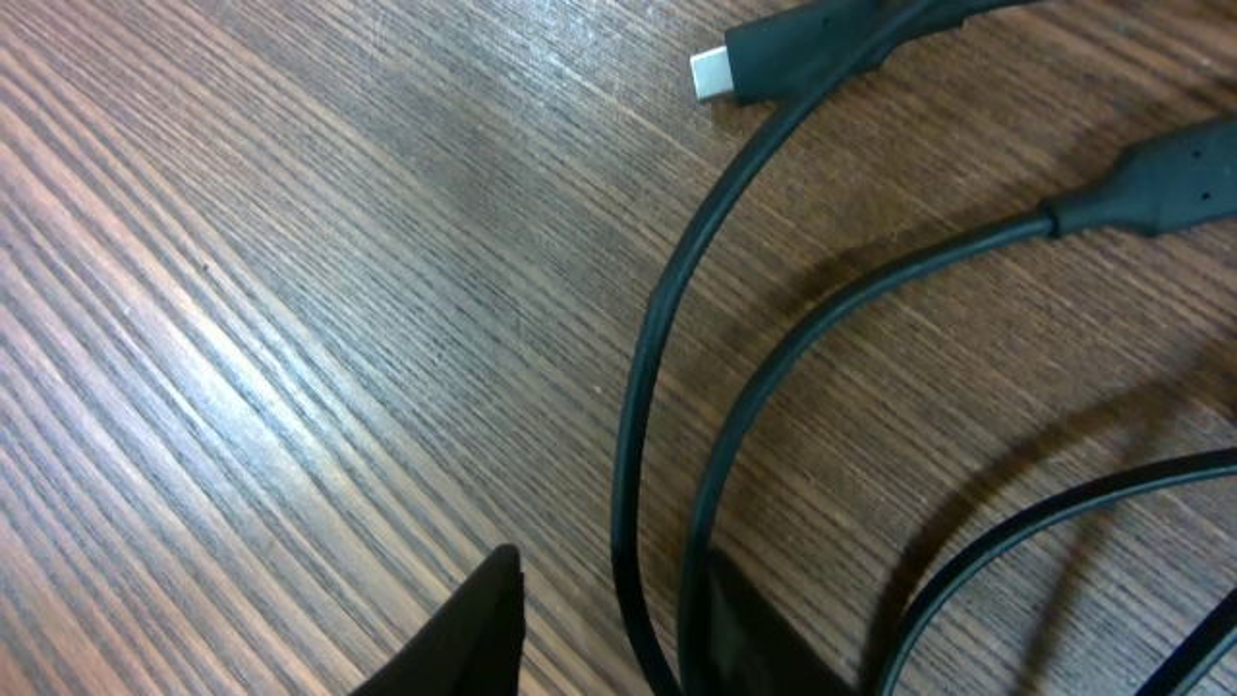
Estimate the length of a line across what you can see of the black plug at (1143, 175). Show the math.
Physical size ~ 1.3 cm
Edges: (1135, 145), (1160, 232)
Size in pixels = sqrt((1160 - 1135)**2 + (232 - 145)**2) = 91 px
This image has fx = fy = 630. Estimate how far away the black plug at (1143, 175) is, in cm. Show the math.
Depth = focal length * physical size / size in pixels = 630 * 1.3 / 91 = 9.0 cm
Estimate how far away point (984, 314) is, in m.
0.101
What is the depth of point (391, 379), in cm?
12.8
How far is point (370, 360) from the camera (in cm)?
13.0
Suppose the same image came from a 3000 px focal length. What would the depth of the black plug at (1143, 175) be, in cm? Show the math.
Depth = focal length * physical size / size in pixels = 3000 * 1.3 / 91 = 42.9 cm
